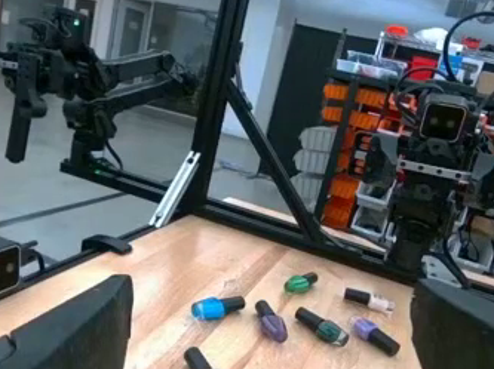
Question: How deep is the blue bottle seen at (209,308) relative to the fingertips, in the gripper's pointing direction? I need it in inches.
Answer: ~13.0 in.

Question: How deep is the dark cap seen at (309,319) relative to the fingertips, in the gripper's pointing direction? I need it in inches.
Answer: ~14.0 in.

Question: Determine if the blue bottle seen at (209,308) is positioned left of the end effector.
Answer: Yes.

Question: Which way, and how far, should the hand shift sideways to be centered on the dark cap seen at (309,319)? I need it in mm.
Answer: Right by 86 mm.

